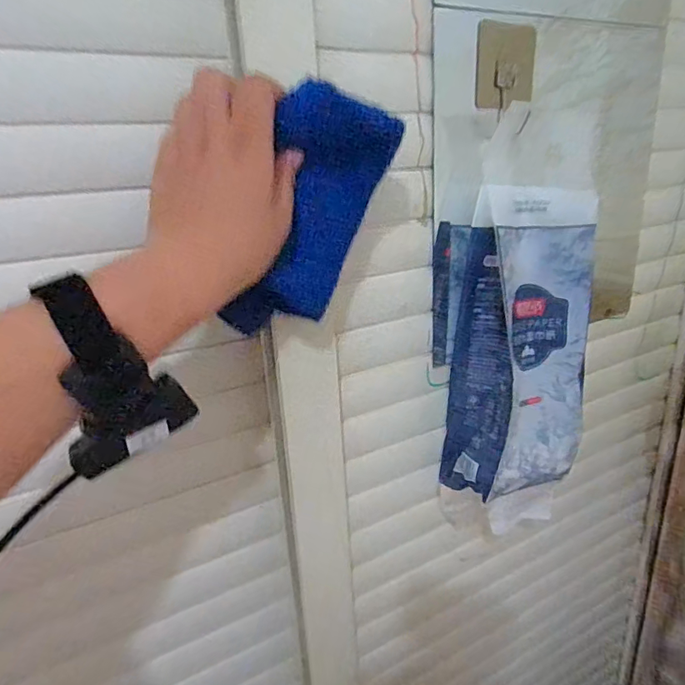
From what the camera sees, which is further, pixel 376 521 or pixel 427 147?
pixel 376 521

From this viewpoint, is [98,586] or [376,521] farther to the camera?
[376,521]

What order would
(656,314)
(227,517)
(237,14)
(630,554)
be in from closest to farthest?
(237,14), (227,517), (656,314), (630,554)

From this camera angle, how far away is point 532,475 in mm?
475

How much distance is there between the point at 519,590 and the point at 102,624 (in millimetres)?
516

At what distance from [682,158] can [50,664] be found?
2.761ft

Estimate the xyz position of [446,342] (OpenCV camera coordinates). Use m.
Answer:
(0.101, 0.000, 0.477)

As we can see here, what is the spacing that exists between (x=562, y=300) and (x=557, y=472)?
0.172 metres

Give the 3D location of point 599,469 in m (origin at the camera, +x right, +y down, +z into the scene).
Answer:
(0.361, 0.179, 0.689)

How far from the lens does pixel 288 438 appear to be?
1.334 feet

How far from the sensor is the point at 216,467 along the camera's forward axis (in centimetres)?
44.3

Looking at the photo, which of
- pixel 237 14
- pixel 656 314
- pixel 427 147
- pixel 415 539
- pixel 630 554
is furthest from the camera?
pixel 630 554

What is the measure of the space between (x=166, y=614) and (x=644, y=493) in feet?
2.274

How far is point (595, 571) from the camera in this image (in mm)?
754

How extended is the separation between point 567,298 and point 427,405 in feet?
0.546

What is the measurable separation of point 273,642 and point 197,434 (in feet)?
0.930

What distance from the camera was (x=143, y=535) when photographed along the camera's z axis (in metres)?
0.424

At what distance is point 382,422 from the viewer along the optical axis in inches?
18.28

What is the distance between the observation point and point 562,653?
759 mm

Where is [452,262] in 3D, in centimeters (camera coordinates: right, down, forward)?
(10.4, -7.5, 46.3)

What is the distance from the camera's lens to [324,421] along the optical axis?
1.381 ft

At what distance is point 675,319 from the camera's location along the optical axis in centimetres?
65.0

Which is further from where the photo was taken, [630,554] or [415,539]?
[630,554]
